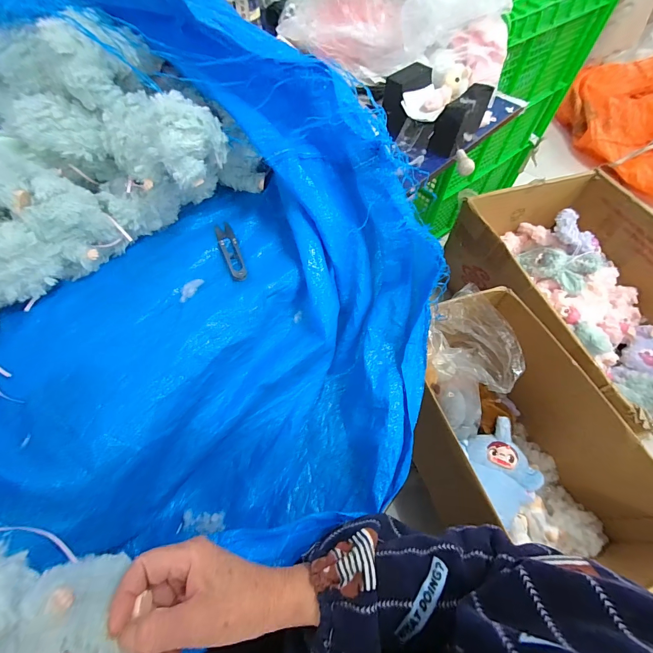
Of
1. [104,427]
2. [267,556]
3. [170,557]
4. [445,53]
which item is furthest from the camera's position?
[445,53]

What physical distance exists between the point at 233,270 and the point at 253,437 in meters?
0.217

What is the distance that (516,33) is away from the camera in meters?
0.656

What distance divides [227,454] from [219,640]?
0.221m

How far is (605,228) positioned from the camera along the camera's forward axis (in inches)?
39.29

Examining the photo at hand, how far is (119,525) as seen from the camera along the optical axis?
33.5 centimetres

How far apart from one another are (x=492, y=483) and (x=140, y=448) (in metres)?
0.669

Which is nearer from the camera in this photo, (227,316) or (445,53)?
(227,316)

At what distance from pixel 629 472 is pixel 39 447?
2.873ft

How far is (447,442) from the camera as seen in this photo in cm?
57.4

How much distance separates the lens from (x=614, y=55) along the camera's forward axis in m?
1.621

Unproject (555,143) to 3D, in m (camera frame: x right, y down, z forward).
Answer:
(1.041, -0.832, 1.493)

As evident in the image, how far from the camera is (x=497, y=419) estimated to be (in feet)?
2.450

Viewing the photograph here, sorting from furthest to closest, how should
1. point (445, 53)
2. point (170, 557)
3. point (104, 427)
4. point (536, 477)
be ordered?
point (536, 477), point (445, 53), point (104, 427), point (170, 557)

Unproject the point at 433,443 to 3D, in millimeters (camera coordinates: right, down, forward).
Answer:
(198, 217, 606)

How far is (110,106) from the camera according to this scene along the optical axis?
1.229ft

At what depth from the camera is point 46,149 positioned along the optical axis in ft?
1.243

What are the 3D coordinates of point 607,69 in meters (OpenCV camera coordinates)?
(1.384, -1.265, 1.614)

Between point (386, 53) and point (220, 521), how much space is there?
0.842 meters

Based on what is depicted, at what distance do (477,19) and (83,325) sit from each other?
0.797m

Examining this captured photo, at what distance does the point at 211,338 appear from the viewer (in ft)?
1.172

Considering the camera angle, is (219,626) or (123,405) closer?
(219,626)

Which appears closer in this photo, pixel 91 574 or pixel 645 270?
pixel 91 574
